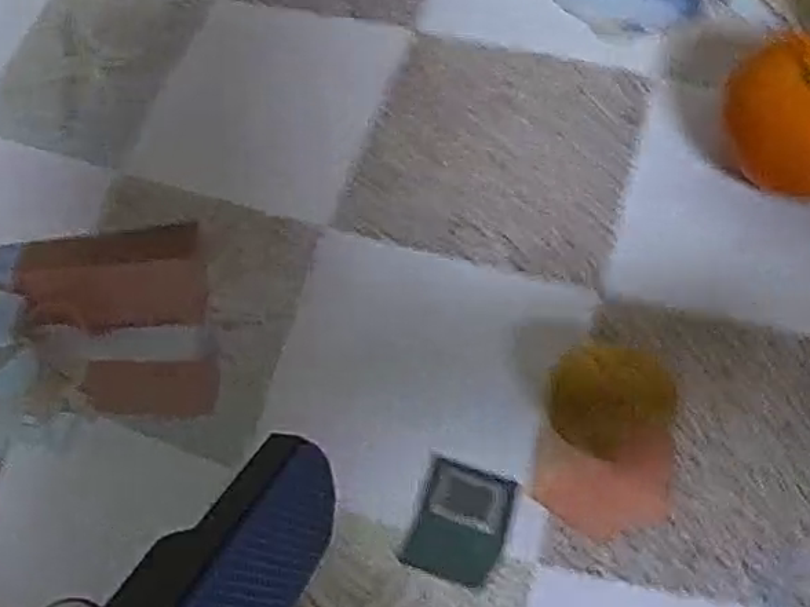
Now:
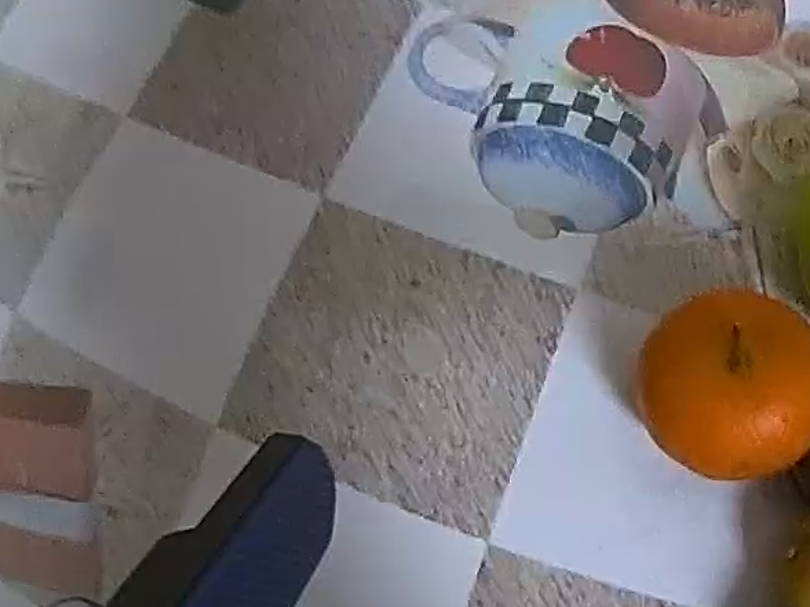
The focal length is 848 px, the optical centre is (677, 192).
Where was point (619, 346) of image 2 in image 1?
[699, 116]
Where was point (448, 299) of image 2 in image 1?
[539, 94]
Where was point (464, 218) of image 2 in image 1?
[545, 32]
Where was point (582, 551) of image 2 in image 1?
[690, 290]
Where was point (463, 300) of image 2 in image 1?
[552, 94]
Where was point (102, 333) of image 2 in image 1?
[209, 170]
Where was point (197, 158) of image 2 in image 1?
[291, 18]
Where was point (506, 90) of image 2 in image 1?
out of view
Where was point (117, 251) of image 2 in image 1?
[220, 101]
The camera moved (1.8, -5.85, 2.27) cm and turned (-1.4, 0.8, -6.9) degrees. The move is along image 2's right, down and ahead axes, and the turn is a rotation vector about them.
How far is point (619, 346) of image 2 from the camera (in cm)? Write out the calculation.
Match in image 1: (699, 116)
Lens distortion: small
With the camera's turn undone = (699, 116) rotated by (1.4, -0.8, 6.9) degrees = (697, 98)
Shift in y = 98 - 346 = -248 px
Pixels from centre = 98 - 192 = -94 px
Depth = (focal length * move down - pixels from centre * move ahead) / shift = (848 * (-5.85) - (-94) * 2.27) / (-248) = (-4960.8 - (-213.38)) / (-248) = -4747.42 / (-248) = 19.1 cm
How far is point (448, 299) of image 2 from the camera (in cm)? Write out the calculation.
Match in image 1: (539, 94)
Lens distortion: small
With the camera's turn undone = (539, 94) rotated by (1.4, -0.8, 6.9) degrees = (540, 56)
Shift in y = 56 - 299 = -243 px
Pixels from centre = 56 - 192 = -136 px
Depth = (focal length * move down - pixels from centre * move ahead) / shift = (848 * (-5.85) - (-136) * 2.27) / (-243) = (-4960.8 - (-308.72)) / (-243) = -4652.08 / (-243) = 19.1 cm
